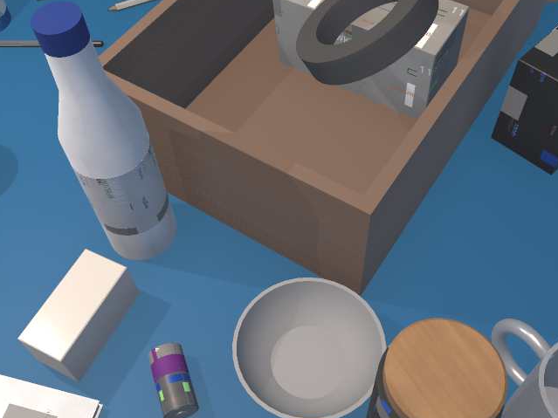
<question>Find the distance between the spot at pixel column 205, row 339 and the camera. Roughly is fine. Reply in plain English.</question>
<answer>About 496 mm.</answer>
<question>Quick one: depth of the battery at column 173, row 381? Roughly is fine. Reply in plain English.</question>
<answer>Its depth is about 450 mm.</answer>
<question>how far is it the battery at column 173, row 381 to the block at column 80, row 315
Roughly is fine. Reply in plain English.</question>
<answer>That's roughly 84 mm.</answer>
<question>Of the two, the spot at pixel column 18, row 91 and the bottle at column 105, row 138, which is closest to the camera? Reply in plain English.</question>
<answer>The bottle at column 105, row 138, it seems.</answer>
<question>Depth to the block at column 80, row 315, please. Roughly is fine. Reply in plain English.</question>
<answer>Depth: 462 mm.</answer>
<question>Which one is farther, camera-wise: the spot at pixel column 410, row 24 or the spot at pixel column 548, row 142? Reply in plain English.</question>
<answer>I'd go with the spot at pixel column 548, row 142.</answer>
